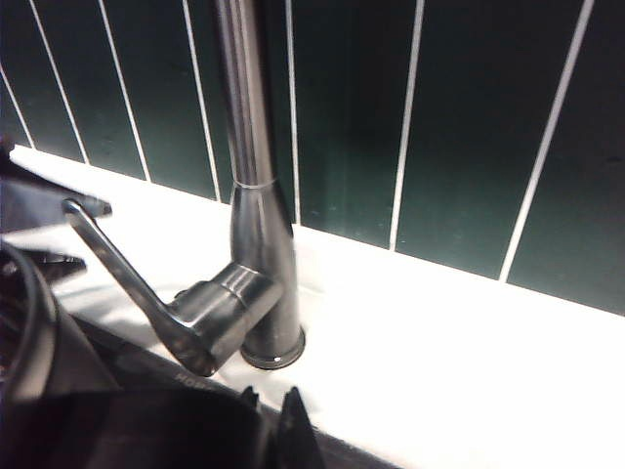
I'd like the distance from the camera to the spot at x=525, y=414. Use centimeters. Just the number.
28.5
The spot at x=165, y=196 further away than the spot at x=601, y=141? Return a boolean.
true
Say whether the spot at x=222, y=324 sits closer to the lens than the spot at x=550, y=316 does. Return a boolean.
true
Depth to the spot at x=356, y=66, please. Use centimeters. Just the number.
26.3
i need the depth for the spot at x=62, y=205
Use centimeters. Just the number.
23.5
